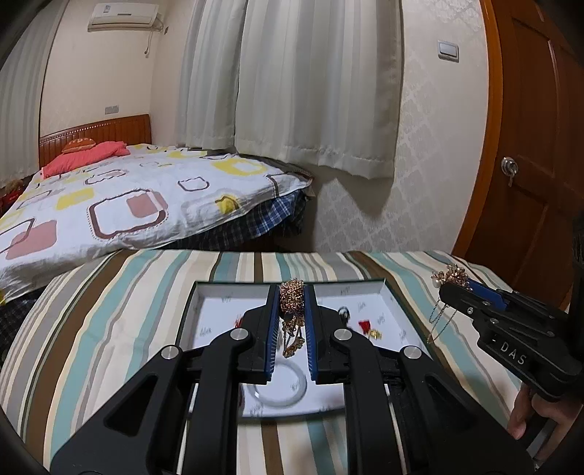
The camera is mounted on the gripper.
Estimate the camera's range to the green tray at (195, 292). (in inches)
13 inches
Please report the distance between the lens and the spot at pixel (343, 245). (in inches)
43 inches
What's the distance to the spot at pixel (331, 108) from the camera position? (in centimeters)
83 centimeters
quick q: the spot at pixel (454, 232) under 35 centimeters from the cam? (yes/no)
No
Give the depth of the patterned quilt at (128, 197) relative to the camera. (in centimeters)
59 centimeters
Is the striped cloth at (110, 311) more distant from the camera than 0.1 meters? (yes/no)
Yes
